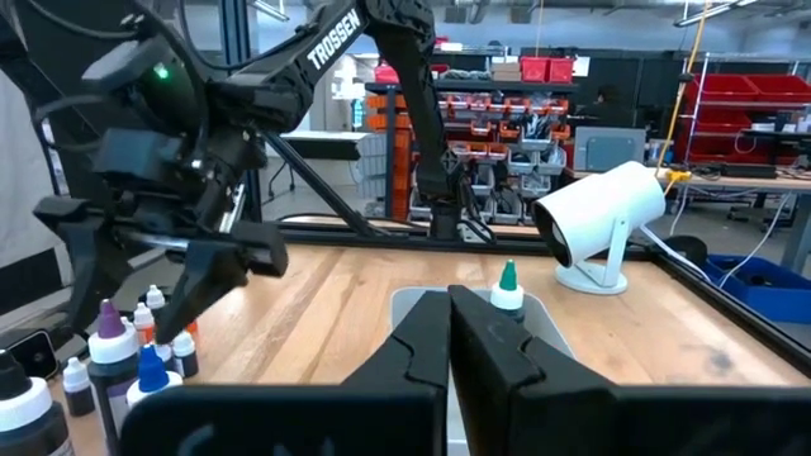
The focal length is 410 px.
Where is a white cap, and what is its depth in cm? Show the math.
Location: (74, 374)
Opposite edges: (76, 357), (76, 390)
Span in pixels = 390 − 357 = 33 px
Physical span ≈ 2.6 cm
Depth = focal length × physical span ÷ span in pixels = 410 × 2.6 ÷ 33 = 32.3 cm
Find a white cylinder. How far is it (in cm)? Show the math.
Location: (578, 210)
Opposite edges: (585, 178), (612, 231)
Span in pixels = √((612 − 585)² + (231 − 178)²) = 59 px
Physical span ≈ 8.2 cm
Depth = focal length × physical span ÷ span in pixels = 410 × 8.2 ÷ 59 = 57.0 cm
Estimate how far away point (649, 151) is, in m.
2.31
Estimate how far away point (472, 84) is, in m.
2.18
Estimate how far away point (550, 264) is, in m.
0.69
